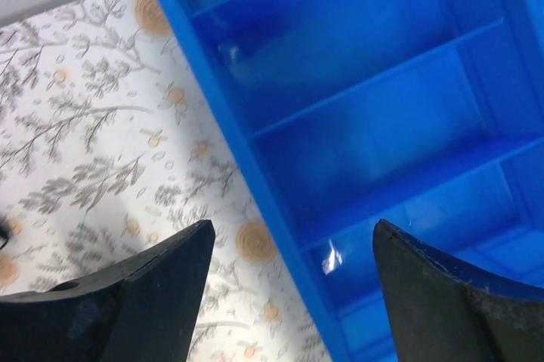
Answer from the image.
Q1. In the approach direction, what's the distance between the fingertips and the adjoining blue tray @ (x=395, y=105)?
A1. 14.1 centimetres

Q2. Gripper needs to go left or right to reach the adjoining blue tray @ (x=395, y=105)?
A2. right

